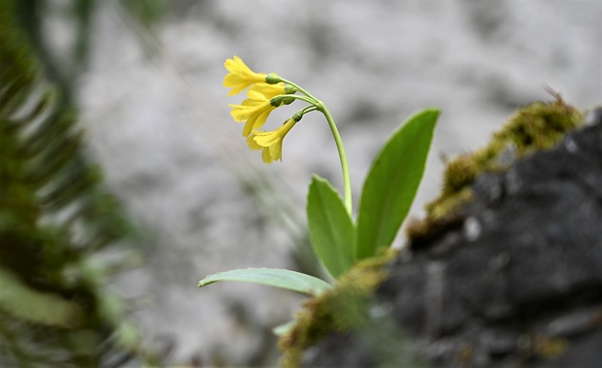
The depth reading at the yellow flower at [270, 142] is 51.2 cm.
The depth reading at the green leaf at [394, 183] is 53.3 cm.
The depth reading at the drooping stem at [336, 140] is 54.0 cm.
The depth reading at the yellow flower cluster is 51.2 cm.
